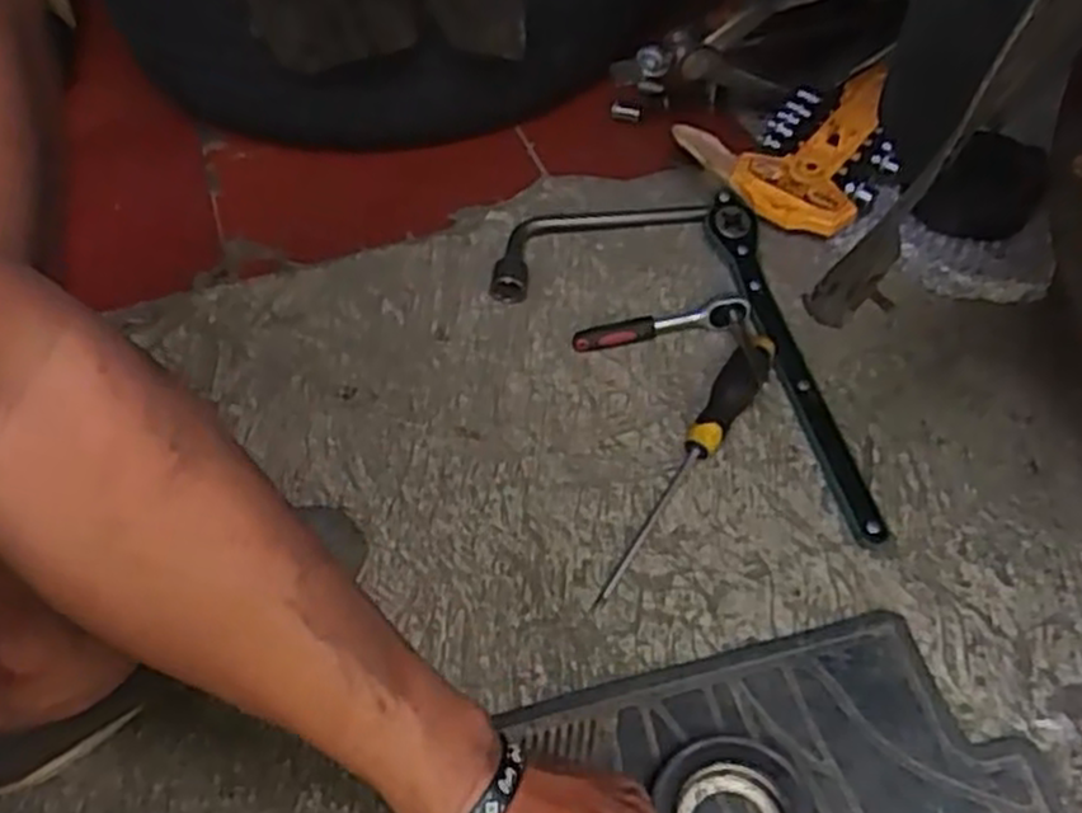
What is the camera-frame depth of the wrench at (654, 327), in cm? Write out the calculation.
Edges: (573, 349), (750, 306)
True size parallel to the image plane ~ 14.6 cm
Size in the image = sqrt((750 - 573)**2 + (349 - 306)**2) = 182 px
Focal length ~ 960 px
Depth = focal length * true size / size in the image = 960 * 14.6 / 182 = 77.0 cm
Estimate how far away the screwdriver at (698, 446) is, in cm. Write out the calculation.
Edges: (763, 335), (598, 609)
True size parallel to the image plane ~ 23.2 cm
Size in the image = sqrt((763 - 598)**2 + (609 - 335)**2) = 320 px
Depth = focal length * true size / size in the image = 960 * 23.2 / 320 = 69.6 cm
